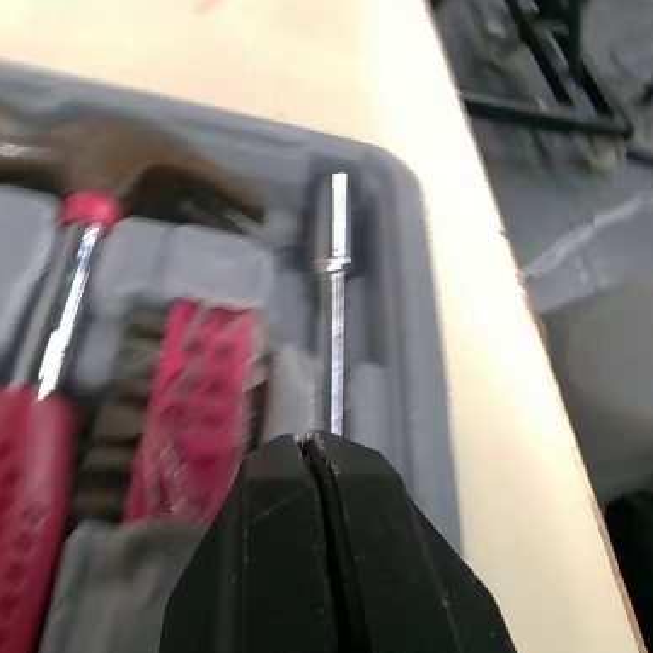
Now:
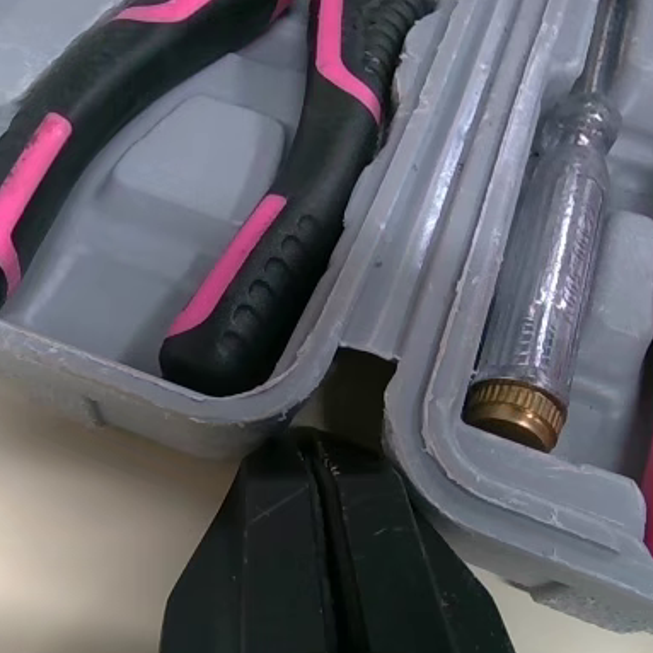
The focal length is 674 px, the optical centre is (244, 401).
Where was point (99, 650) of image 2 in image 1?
out of view
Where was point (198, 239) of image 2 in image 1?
out of view
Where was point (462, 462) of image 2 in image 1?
out of view
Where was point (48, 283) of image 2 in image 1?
out of view
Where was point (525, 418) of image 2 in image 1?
out of view
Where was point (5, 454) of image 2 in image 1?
out of view
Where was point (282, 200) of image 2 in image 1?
out of view
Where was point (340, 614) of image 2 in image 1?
on the gripper
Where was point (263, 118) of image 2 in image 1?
out of view
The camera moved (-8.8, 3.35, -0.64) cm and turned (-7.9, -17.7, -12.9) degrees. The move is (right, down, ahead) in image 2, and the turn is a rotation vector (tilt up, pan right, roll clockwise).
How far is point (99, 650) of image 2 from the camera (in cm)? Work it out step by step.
Match in image 1: out of view, so can't triangulate
Depth by eye ≈ 8.9 cm
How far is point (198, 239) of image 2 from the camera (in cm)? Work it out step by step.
Match in image 1: out of view, so can't triangulate
Depth by eye ≈ 10.8 cm
